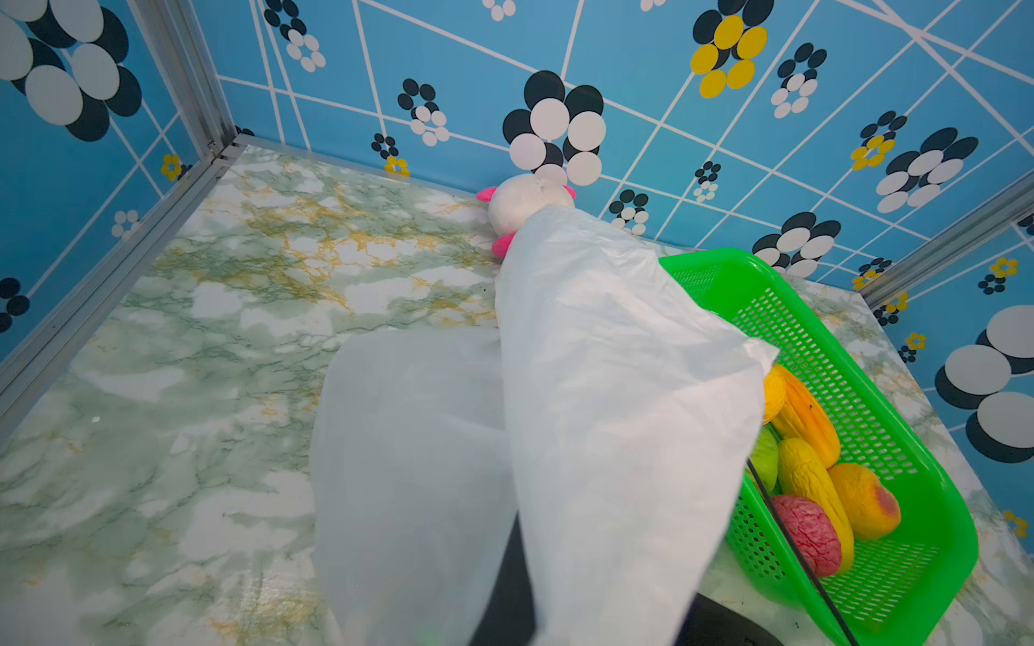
1. When the round yellow toy fruit near (870,503) and the plush doll are slid together sideways, which edge of the round yellow toy fruit near (870,503) makes contact, left or right?
left
2. Would pushing the round yellow toy fruit near (870,503) to the right, as seen from the camera, move it toward the plush doll?
no
3. If you index the photo as a matrix with rows counted from the top, does the round yellow toy fruit near (870,503) sit in a later row than the plush doll?
yes
4. Does the part of the green basket near (906,577) fall inside the left half of the frame?
no
